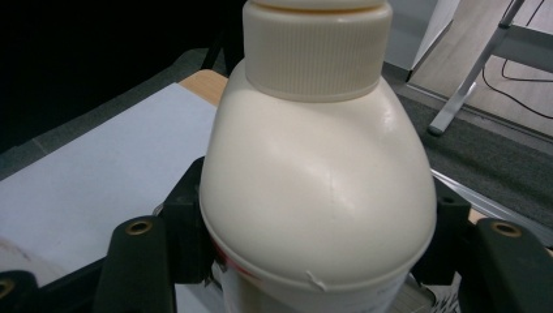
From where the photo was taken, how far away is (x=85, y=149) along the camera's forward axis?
43.1 centimetres

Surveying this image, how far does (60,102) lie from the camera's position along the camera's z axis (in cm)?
127.9

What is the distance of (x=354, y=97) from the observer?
69 mm

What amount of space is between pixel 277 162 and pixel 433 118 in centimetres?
155.4

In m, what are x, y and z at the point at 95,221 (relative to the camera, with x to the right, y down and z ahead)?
(-0.228, 0.082, 0.356)

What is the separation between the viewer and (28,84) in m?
1.154

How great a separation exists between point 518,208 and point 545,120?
0.606m

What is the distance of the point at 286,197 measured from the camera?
59mm

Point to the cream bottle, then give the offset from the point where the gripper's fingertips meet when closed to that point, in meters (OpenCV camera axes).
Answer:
(313,196), offset (-0.001, 0.002, -0.054)

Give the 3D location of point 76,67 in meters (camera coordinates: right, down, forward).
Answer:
(-0.892, -0.397, 1.256)

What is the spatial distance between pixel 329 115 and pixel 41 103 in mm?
1567

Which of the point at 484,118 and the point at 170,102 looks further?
the point at 484,118

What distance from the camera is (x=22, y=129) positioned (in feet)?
4.009

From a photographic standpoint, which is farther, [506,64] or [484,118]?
[506,64]

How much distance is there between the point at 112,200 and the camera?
0.375 meters

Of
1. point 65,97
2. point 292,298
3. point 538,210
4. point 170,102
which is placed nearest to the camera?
point 292,298

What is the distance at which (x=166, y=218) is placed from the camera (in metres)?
0.073

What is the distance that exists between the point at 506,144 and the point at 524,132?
0.142 m
